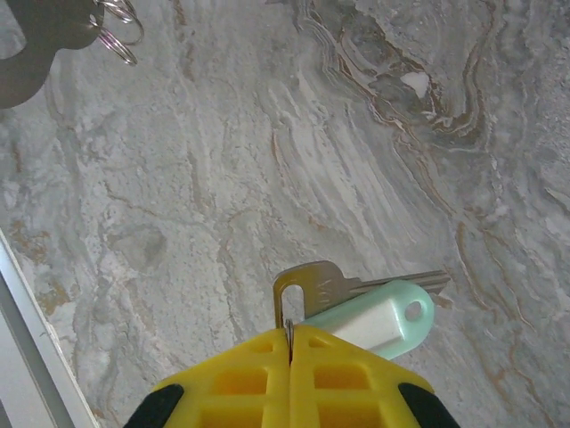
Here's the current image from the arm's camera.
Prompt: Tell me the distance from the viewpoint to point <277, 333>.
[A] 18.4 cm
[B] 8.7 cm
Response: [B]

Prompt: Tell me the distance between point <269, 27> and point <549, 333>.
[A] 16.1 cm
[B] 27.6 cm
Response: [B]

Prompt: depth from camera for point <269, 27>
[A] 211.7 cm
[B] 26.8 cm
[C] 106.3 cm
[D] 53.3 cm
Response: [B]

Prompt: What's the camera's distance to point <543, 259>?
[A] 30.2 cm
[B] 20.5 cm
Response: [B]

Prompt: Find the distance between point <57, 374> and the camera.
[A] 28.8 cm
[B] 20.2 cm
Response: [B]

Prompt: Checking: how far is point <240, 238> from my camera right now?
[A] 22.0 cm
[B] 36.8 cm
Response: [A]

